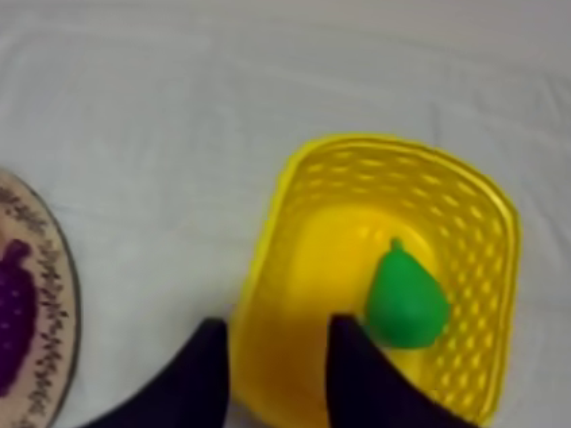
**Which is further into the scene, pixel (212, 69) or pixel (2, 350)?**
pixel (212, 69)

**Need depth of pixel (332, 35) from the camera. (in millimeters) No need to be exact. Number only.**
512

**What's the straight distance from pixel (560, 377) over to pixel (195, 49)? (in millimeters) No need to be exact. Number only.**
464

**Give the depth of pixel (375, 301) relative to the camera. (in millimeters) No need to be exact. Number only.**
398

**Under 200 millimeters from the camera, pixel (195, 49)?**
No.

